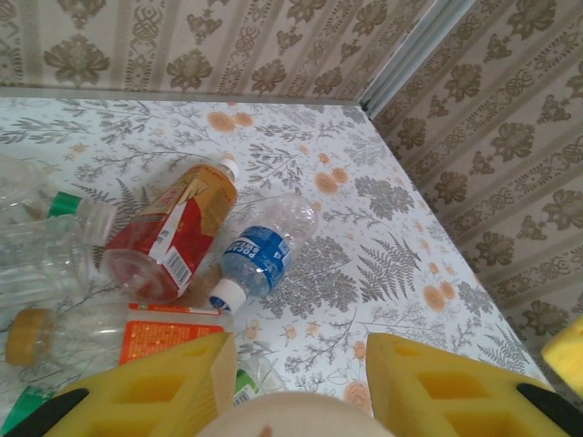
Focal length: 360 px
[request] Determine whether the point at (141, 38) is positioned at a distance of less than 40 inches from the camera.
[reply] Yes
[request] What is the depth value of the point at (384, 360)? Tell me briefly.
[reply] Roughly 3.0 inches from the viewpoint.
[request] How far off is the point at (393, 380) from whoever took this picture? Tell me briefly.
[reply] 2.8 inches from the camera.
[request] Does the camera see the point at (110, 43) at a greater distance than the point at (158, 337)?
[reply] Yes
